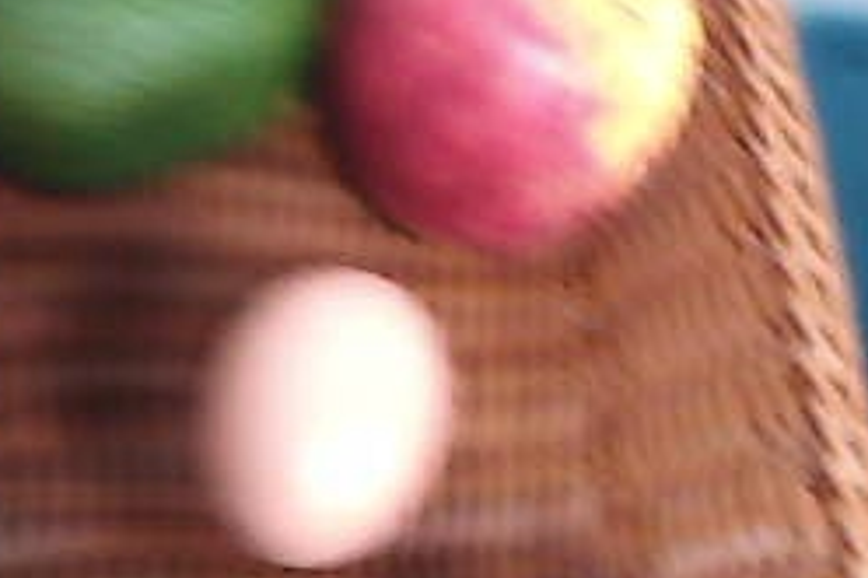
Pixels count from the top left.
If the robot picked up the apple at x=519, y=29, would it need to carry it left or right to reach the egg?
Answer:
left
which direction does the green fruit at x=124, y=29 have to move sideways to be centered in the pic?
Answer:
right
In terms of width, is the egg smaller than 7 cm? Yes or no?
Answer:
Yes
